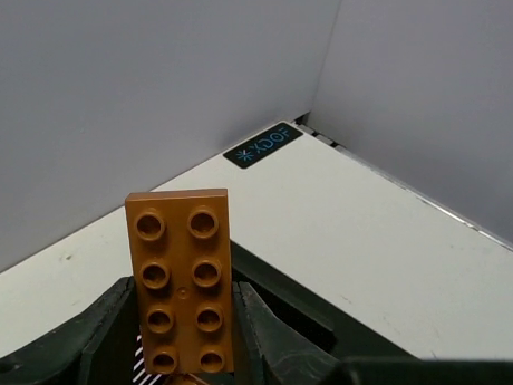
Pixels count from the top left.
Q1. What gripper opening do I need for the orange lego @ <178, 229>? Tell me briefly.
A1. Close to 3.0 cm.

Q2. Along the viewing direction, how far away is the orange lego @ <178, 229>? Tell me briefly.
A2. 13.4 cm, roughly.

